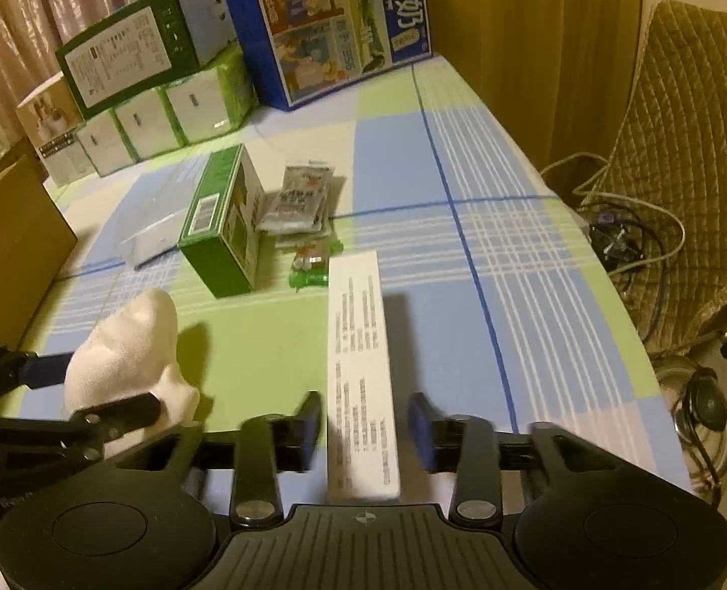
Input: Camera distance of the spot at pixel [524, 429]?
1. 232 millimetres
2. 164 millimetres
Output: 2
Input: Camera distance of the long white carton seen at [360, 365]?
1. 136 millimetres
2. 68 millimetres
Output: 1
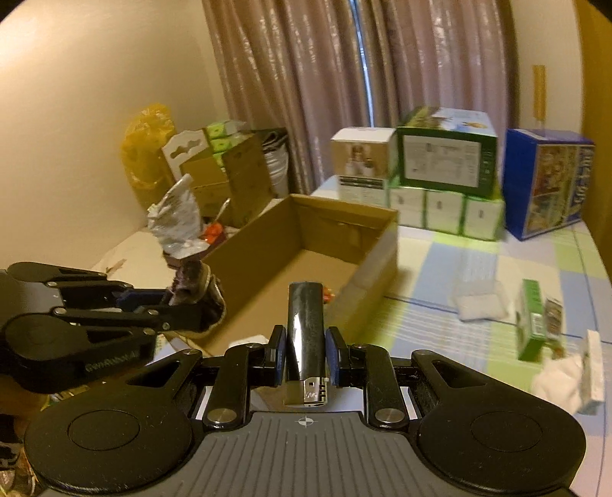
Input: Camera distance of the scrunchie seen at [197, 285]?
1. 321 millimetres
2. 200 millimetres
3. 125 millimetres
4. 78 millimetres
Output: 2
Input: Camera distance of the small green packet seen at [536, 321]?
1. 66 millimetres
2. 178 millimetres
3. 108 millimetres
4. 294 millimetres
Output: 4
